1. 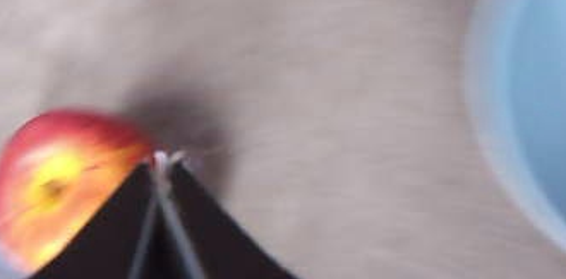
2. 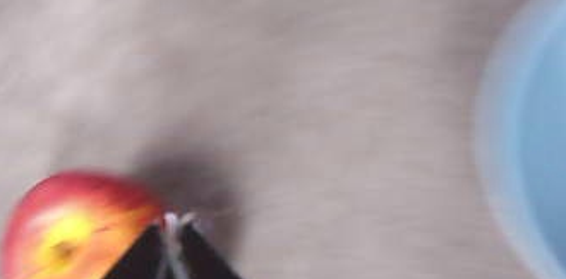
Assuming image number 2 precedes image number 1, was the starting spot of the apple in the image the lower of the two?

Yes

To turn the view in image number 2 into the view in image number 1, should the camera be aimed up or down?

Down

